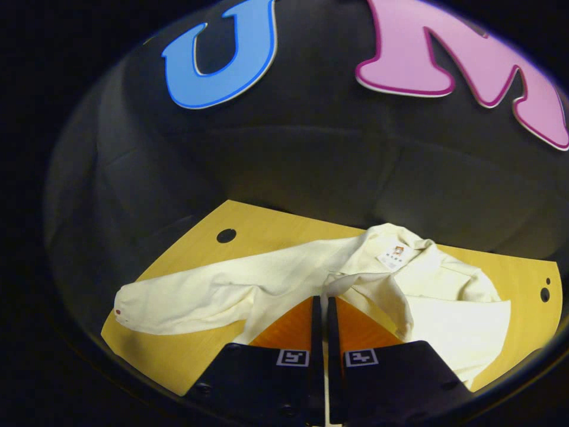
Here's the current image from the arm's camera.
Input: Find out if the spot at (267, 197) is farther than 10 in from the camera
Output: Yes.
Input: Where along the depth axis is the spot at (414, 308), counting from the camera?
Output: ~0.196 m.
